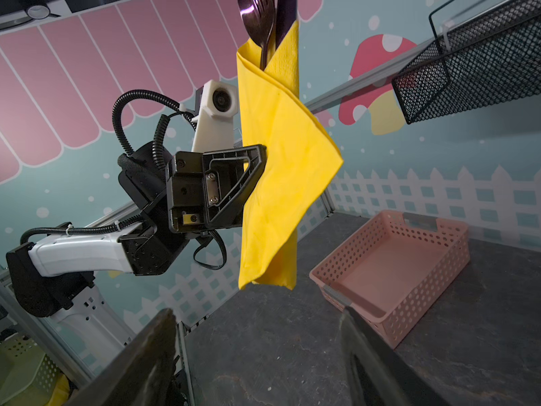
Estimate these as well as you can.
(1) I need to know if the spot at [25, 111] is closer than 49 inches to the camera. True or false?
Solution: True
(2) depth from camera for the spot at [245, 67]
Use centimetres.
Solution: 16.3 centimetres
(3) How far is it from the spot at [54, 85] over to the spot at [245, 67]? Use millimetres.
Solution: 756 millimetres
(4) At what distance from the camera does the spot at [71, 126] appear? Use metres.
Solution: 0.614 metres
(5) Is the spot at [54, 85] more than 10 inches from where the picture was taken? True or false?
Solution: True
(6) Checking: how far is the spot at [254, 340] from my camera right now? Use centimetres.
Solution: 59.3 centimetres
